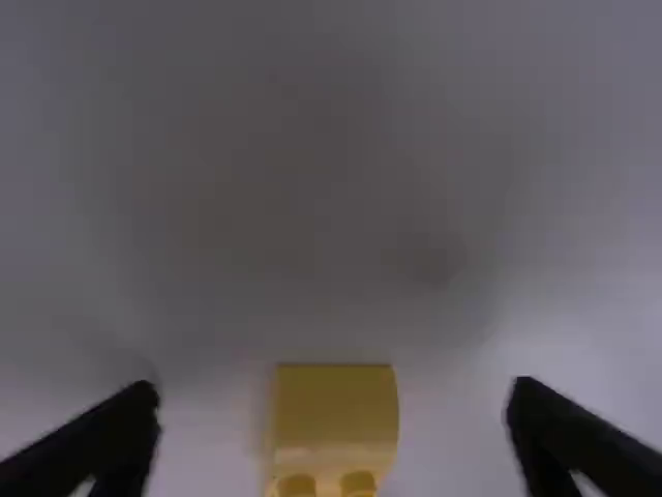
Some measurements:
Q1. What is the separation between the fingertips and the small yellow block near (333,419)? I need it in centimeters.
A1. 0.8 cm.

